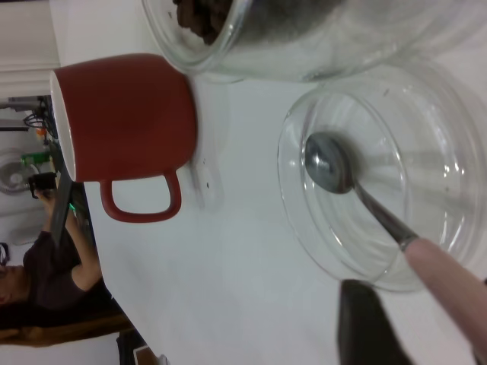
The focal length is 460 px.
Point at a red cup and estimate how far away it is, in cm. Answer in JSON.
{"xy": [125, 113], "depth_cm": 30.7}
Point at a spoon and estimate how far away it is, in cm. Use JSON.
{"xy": [327, 175], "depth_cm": 19.5}
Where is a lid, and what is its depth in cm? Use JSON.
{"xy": [408, 127], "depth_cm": 16.4}
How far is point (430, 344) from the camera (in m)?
0.177
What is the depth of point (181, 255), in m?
0.439
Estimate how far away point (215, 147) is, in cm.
31.6
